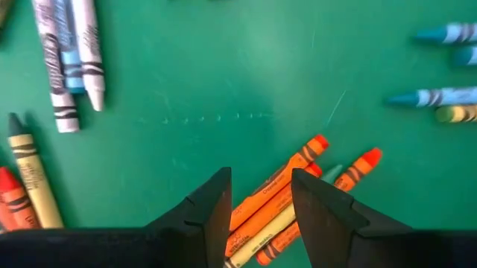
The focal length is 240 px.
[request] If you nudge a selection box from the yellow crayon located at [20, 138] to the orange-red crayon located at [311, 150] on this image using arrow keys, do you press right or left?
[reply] Right.
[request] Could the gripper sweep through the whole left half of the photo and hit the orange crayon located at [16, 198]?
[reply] Yes.
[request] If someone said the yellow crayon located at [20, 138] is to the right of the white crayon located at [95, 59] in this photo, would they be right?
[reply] No.
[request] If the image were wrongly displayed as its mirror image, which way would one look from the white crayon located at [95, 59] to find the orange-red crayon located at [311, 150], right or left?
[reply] Left.
